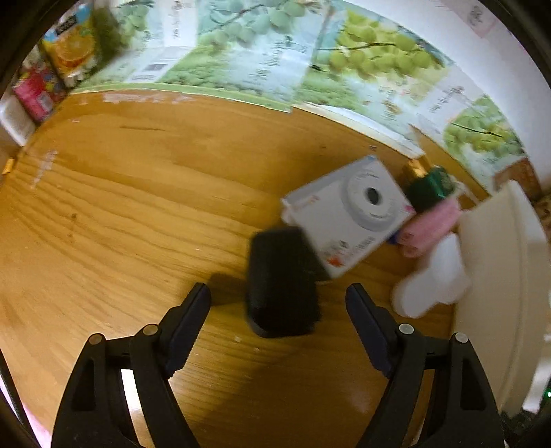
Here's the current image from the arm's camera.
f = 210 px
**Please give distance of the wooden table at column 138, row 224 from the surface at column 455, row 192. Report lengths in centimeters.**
Approx. 27.9 cm.

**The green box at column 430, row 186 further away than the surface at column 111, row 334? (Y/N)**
Y.

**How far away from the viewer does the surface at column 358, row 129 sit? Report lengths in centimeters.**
Approx. 17.8 cm.

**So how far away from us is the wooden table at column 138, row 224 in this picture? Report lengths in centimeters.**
Approx. 12.4 cm.

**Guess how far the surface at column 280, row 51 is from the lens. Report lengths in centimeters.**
Approx. 19.0 cm.

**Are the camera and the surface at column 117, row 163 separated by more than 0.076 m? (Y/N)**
Y.

